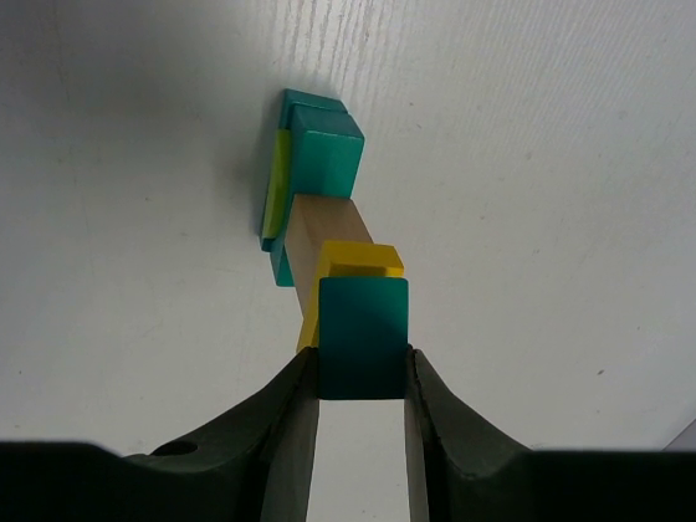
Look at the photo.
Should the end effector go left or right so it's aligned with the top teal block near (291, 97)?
Left

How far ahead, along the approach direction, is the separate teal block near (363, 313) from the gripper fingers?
0.7 centimetres

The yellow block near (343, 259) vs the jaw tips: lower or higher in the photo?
Higher

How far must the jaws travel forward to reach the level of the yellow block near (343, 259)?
2.3 centimetres

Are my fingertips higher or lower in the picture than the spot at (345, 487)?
Higher

